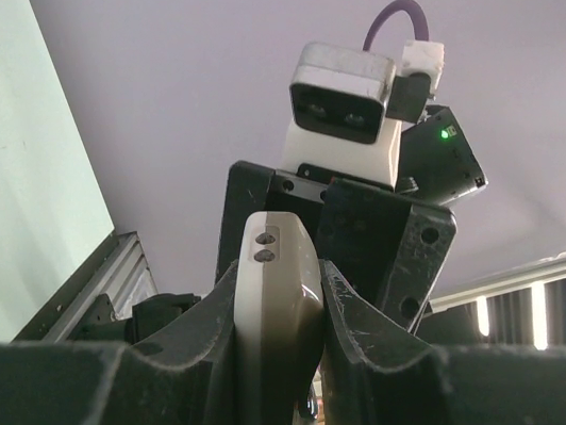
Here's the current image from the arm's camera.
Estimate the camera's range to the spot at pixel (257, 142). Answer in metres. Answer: 0.755m from the camera.
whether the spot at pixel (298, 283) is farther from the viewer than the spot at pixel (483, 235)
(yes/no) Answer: no
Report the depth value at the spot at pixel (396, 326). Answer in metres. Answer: Estimated at 0.086m.
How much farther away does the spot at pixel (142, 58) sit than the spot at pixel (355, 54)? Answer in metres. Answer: by 0.523m
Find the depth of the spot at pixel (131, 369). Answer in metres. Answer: Estimated at 0.041m.
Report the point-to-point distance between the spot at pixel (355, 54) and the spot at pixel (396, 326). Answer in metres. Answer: Close to 0.128m.
